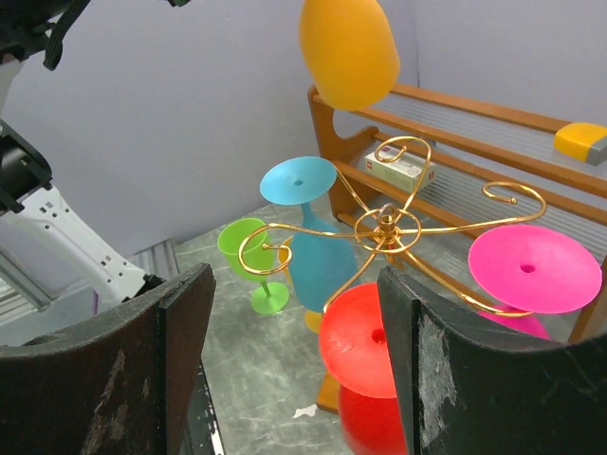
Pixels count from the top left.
estimated depth of point (265,40): 29.4 inches.
measured depth of point (276,139): 34.5 inches.
straight-line distance point (235,319) to point (372,57): 20.8 inches.
